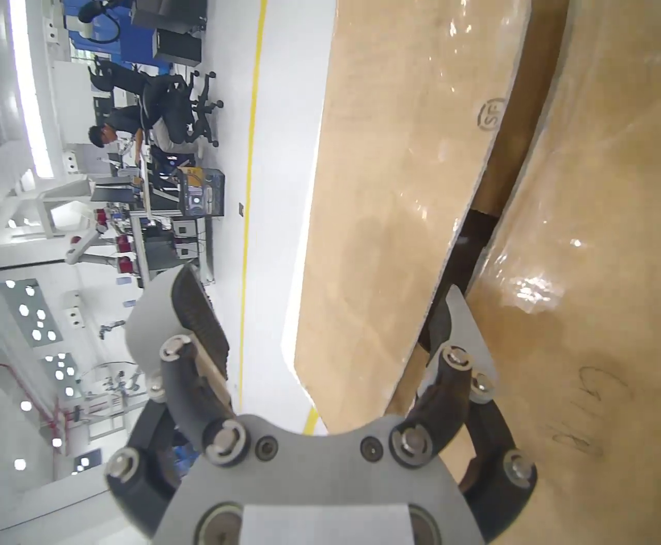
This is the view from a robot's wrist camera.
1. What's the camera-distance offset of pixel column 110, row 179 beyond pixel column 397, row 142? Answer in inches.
Around 99.4 inches
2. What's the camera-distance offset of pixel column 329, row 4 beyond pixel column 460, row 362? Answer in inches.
Around 39.5 inches
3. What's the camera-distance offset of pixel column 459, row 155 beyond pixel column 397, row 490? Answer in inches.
Around 1.3 inches
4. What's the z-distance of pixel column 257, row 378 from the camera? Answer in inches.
Around 109.9 inches
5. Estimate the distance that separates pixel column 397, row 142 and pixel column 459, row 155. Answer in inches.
Around 1.2 inches
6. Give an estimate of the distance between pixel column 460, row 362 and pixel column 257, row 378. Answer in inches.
Around 120.1 inches
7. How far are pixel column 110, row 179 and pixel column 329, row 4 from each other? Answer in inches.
Around 112.9 inches
